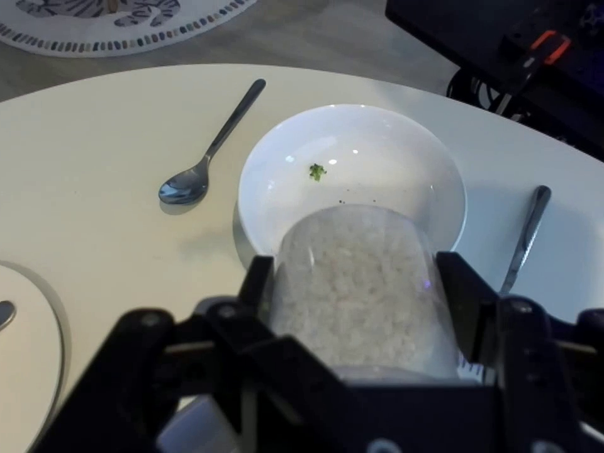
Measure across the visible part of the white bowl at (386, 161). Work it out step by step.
True span ≈ 17.7 cm
Opposite edges: (239, 182), (459, 175)
Span in pixels = sqrt((459 - 239)^2 + (182 - 175)^2) = 220 px
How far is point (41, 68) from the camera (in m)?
1.669
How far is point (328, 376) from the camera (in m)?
0.089
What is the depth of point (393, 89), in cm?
48.4
